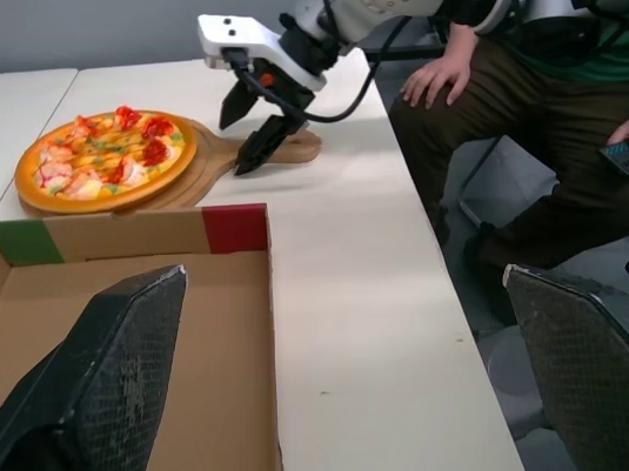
depth order pixel (29, 115) vs pixel (349, 215) - farther ... pixel (29, 115)
distance from camera to pixel (289, 360) ... 0.304 m
viewer distance to pixel (275, 123) ... 0.418 m
pixel (135, 375) compared to pixel (383, 264), nearer ... pixel (135, 375)
